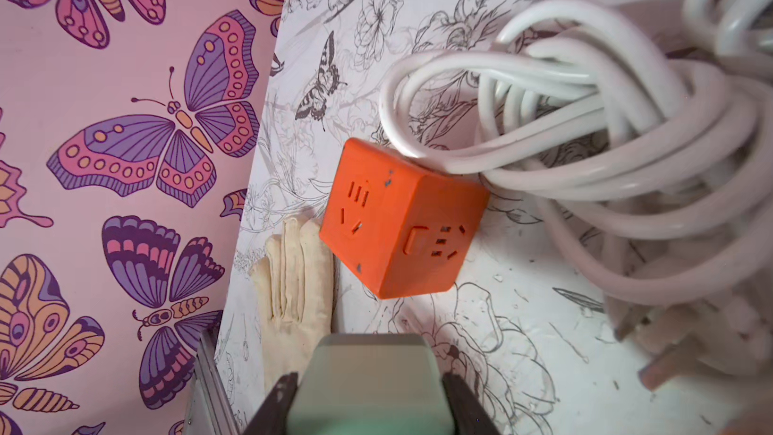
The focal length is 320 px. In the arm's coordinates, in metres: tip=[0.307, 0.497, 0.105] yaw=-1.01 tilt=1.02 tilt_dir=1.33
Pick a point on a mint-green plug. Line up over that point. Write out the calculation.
Mint-green plug: pixel (369, 377)
Spot straight below the gripper: (515, 351)
Offset right in the image ≈ 0.010 m, ignoring height (the point only appears left of the landing spot because of the viewpoint)
Offset up in the image ≈ 0.008 m, ignoring height (the point only appears below the landing spot because of the viewpoint)
Image right, in the arm's axes = (cos(yaw), sin(yaw)) = (cos(-1.01), sin(-1.01)) = (0.532, -0.847)
Image up, in the arm's axes = (-sin(yaw), cos(yaw)) = (0.847, 0.532)
Move = offset right · image right + offset up · image up = 0.010 · (0.532, -0.847) + 0.008 · (0.847, 0.532) = (0.012, -0.004) m
Target = tip + move = (0.307, 0.497) + (0.012, -0.004) = (0.319, 0.493) m
Distance to move = √(0.012² + (-0.004)²) = 0.013 m
Already lined up (within 0.02 m)? 0.013 < 0.02, so yes
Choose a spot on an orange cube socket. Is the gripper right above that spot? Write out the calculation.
Orange cube socket: pixel (395, 219)
Spot straight below the gripper: (515, 351)
Offset right in the image ≈ -0.019 m
Offset up in the image ≈ 0.056 m
Image right, in the arm's axes = (cos(yaw), sin(yaw)) = (cos(-1.01), sin(-1.01)) = (0.532, -0.847)
Image up, in the arm's axes = (-sin(yaw), cos(yaw)) = (0.847, 0.532)
Move = offset right · image right + offset up · image up = -0.019 · (0.532, -0.847) + 0.056 · (0.847, 0.532) = (0.037, 0.046) m
Target = tip + move = (0.307, 0.497) + (0.037, 0.046) = (0.344, 0.543) m
Distance to move = √(0.037² + 0.046²) = 0.059 m
Lined up (within 0.02 m)? 0.059 ≥ 0.02, so no
